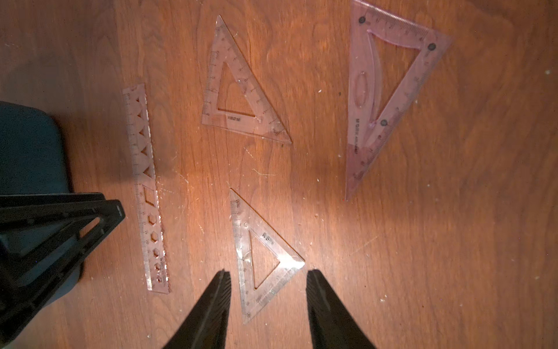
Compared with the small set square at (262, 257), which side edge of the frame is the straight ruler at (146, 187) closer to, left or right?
left
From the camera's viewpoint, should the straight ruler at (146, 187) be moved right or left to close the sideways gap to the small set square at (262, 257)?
right
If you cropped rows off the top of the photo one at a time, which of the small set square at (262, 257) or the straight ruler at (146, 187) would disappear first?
the straight ruler
